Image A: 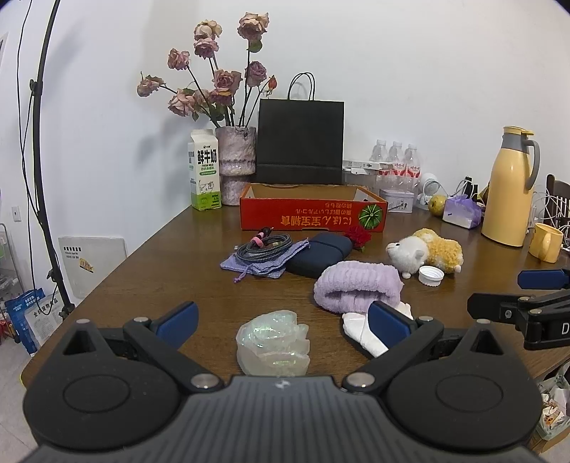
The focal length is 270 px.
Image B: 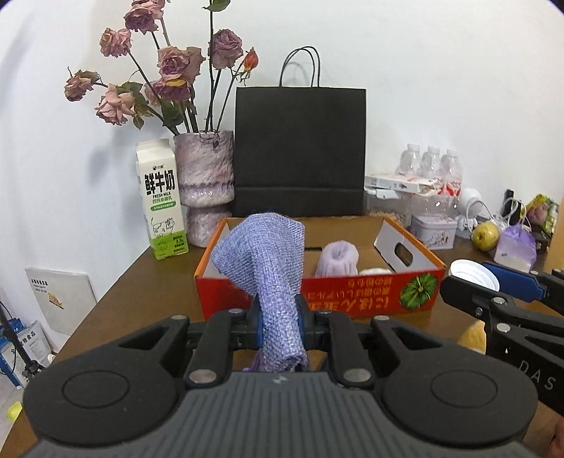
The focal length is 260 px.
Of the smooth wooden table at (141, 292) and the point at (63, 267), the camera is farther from the point at (63, 267).
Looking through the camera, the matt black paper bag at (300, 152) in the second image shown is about 0.481 m away.
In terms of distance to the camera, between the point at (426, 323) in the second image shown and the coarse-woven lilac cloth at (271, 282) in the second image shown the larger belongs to the point at (426, 323) in the second image shown.
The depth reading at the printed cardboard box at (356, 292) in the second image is 0.307 m.
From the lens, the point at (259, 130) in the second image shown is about 0.469 m away.
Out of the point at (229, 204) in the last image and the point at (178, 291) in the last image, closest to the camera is the point at (178, 291) in the last image.
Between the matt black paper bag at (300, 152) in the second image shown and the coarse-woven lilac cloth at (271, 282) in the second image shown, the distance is 0.396 m.
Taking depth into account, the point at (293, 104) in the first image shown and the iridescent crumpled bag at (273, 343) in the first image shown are 0.703 m apart.
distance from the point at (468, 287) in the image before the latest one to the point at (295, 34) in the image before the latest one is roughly 0.893 m
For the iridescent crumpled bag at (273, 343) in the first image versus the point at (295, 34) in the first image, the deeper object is the point at (295, 34) in the first image.
